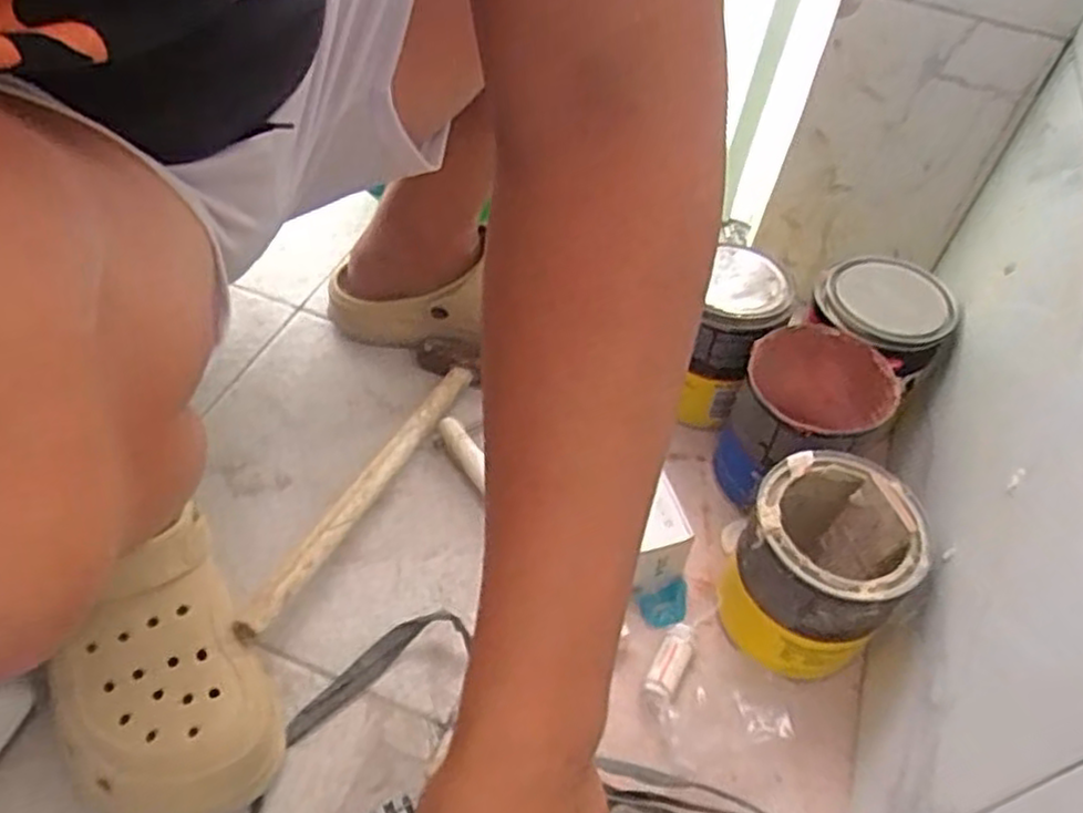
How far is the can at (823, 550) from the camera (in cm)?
53.3
